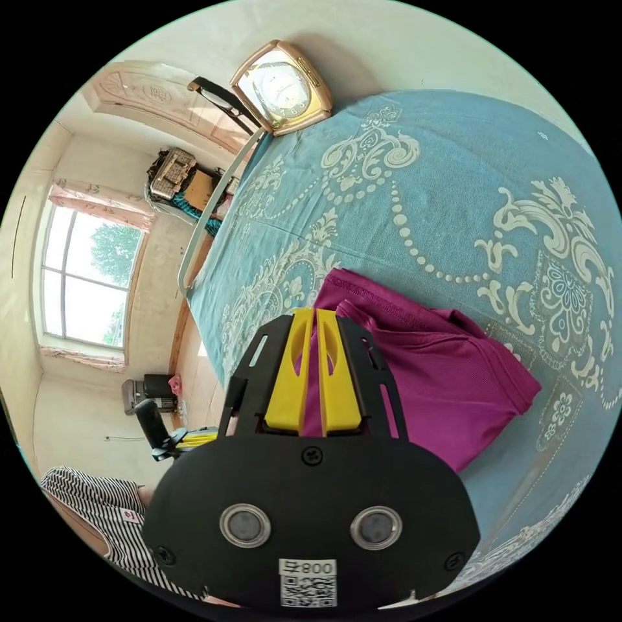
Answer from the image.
Operator: Which one's nearer, the point at [240, 203] or the point at [331, 299]? Answer in JSON.
Robot: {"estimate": "point at [331, 299]"}
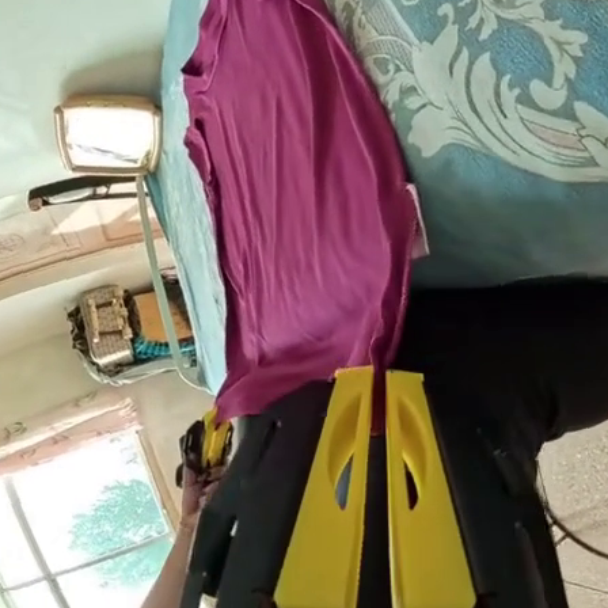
Operator: Which one's nearer, the point at [168, 130] or the point at [459, 314]? Answer in JSON.
Robot: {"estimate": "point at [459, 314]"}
